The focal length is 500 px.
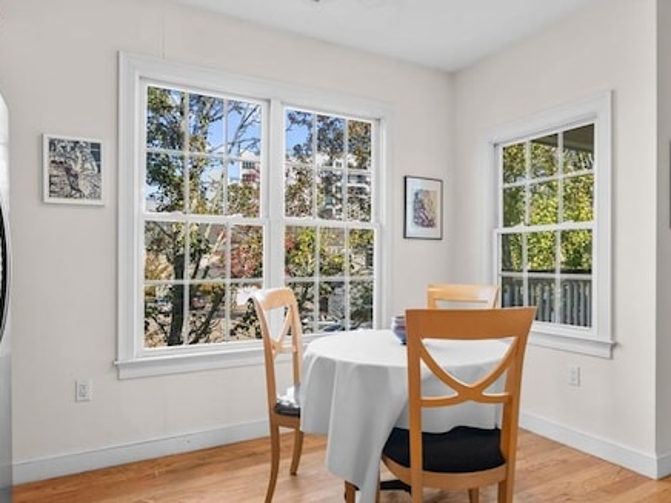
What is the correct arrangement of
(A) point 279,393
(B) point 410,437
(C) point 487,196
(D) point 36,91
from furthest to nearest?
(C) point 487,196 > (A) point 279,393 > (D) point 36,91 > (B) point 410,437

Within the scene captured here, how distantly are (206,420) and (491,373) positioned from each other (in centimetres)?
200

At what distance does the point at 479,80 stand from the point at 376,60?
84cm

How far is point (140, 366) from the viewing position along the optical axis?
2.93 meters

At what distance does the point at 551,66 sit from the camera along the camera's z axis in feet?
11.0

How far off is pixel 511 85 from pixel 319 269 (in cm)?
194

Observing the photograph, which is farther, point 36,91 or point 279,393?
point 279,393

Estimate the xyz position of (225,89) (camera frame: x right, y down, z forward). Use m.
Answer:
(-0.70, -1.03, 3.23)

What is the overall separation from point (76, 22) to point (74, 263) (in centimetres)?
133

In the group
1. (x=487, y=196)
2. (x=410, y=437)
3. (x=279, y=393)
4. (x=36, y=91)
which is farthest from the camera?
(x=487, y=196)

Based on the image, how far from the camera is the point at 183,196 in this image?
10.4ft

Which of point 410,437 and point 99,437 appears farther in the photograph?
point 99,437

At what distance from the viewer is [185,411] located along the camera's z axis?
3057mm

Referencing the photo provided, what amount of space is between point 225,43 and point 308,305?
182 cm

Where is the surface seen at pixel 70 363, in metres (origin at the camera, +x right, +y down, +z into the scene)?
(-1.45, 0.61, 2.76)

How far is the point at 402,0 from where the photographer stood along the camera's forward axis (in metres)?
3.03

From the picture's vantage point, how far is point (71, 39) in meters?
2.77

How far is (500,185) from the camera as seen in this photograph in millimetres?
3876

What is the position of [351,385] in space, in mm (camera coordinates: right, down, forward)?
(61, 500, 1874)

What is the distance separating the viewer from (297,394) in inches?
97.4

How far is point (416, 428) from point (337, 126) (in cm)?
257

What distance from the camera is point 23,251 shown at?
264cm

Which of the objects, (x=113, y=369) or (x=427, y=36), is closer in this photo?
(x=113, y=369)
